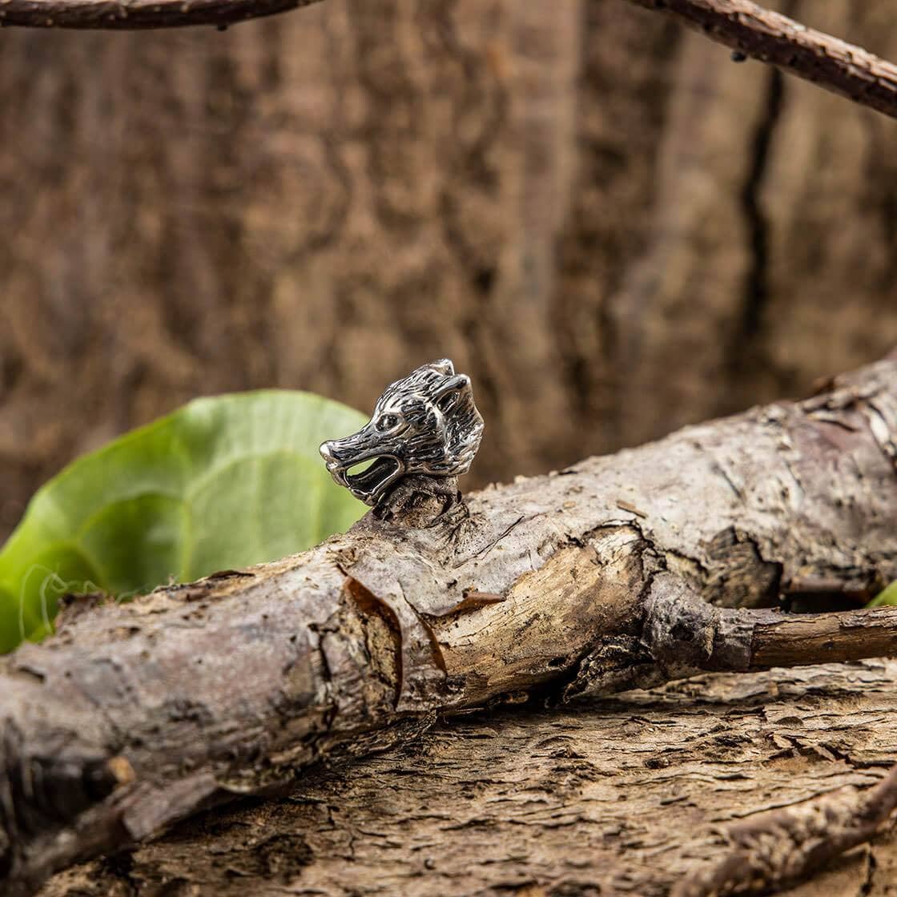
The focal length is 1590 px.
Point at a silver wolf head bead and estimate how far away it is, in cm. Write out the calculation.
Pixel: (410, 433)
Edges: (338, 482), (472, 394)
Size in pixels = √((472 − 338)² + (482 − 394)²) = 160 px
Real size ≈ 1.7 cm
Distance = focal length × real size ÷ size in pixels = 1590 × 1.7 ÷ 160 = 16.9 cm
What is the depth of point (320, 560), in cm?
16.6
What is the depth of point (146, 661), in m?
0.151
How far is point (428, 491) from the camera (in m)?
0.171
